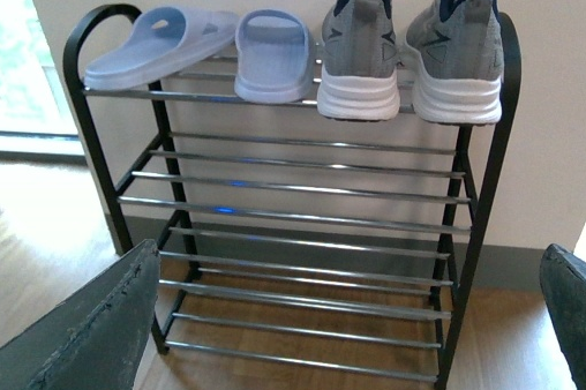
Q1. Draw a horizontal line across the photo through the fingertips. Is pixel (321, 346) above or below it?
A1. below

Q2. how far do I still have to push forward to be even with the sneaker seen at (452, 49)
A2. 12.8 inches

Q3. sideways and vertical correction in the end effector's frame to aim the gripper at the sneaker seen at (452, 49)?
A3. right: 4.5 inches; down: 2.1 inches

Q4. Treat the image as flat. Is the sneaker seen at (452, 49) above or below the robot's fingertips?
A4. above

